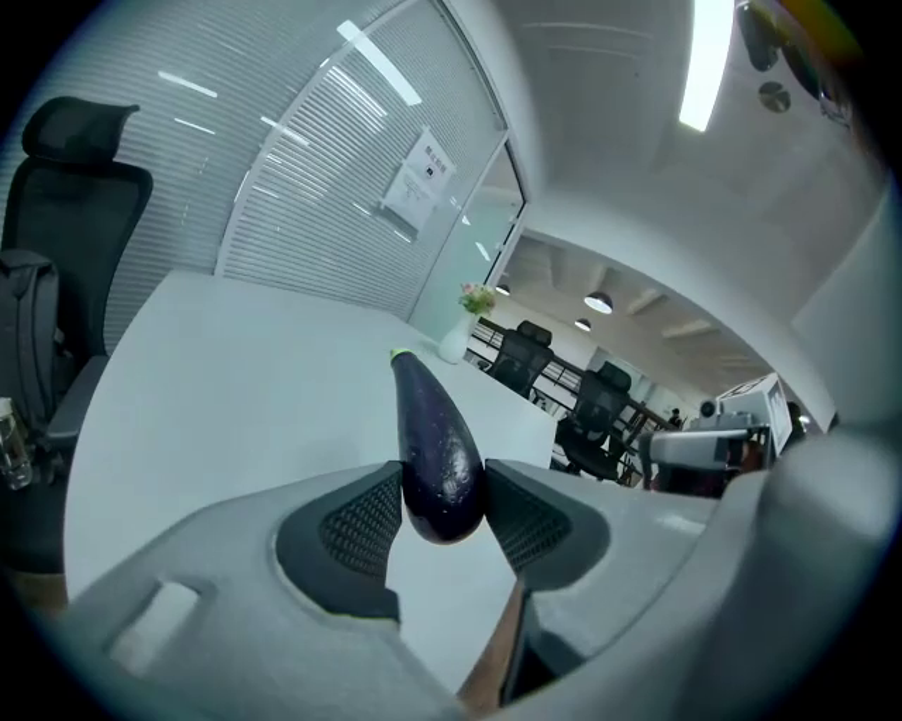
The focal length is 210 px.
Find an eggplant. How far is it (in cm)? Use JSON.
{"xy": [443, 479], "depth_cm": 9.0}
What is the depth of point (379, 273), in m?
1.080
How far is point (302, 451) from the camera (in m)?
0.196
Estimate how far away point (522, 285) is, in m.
4.479
